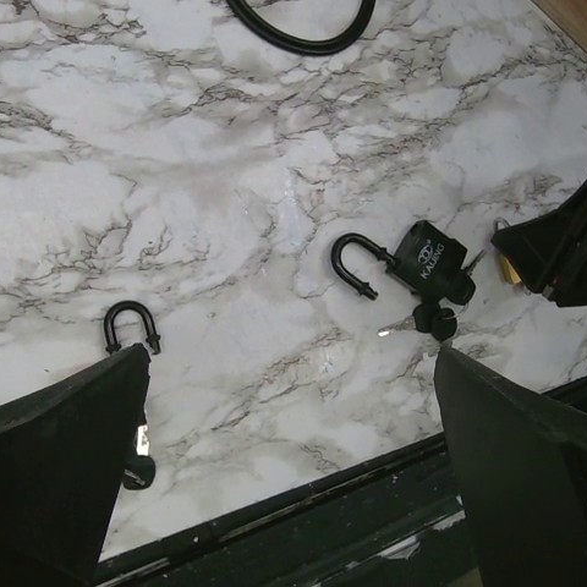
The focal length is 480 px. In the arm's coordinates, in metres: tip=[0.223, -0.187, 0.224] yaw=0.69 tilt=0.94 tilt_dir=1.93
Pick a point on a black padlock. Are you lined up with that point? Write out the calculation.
Black padlock: at (426, 263)
Spot straight below the gripper: (185, 324)
Offset right in the image ≈ 0.187 m
Offset up in the image ≈ 0.046 m
Image right, in the arm's axes = (cos(yaw), sin(yaw)) = (cos(0.69), sin(0.69)) = (0.771, 0.637)
Image up, in the arm's axes = (-sin(yaw), cos(yaw)) = (-0.637, 0.771)
Move = offset right * image right + offset up * image up = 0.187 * (0.771, 0.637) + 0.046 * (-0.637, 0.771) = (0.115, 0.155) m
New position = tip + move = (0.223, -0.187) + (0.115, 0.155) = (0.338, -0.032) m
Length of the move = sqrt(0.115^2 + 0.155^2) = 0.193 m
Lined up (within 0.02 m)? 0.193 >= 0.02, so no
